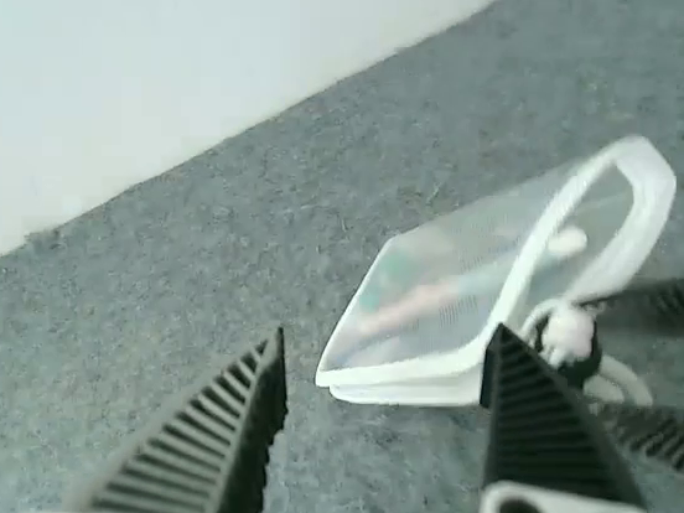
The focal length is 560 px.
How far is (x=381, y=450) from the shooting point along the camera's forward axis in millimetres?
329

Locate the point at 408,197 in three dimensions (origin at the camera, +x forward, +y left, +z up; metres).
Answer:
(0.419, -0.050, 0.044)

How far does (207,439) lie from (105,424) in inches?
13.39

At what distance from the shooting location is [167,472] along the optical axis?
8.4 cm

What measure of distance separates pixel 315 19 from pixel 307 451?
1.133ft

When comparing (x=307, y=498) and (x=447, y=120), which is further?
(x=447, y=120)

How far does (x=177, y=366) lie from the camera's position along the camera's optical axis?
1.304 feet

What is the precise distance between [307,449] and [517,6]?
0.417m

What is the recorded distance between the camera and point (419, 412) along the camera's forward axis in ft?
1.096

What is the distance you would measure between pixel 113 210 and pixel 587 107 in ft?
1.326

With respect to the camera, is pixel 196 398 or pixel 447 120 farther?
pixel 447 120

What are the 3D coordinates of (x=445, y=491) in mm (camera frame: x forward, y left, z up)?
(309, -57, -129)

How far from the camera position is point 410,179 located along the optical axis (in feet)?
1.405

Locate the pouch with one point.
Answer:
[488,285]

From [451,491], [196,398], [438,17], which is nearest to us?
[196,398]

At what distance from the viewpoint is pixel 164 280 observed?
44.4cm

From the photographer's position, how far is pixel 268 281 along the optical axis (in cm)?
41.4

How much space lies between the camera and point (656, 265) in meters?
0.343
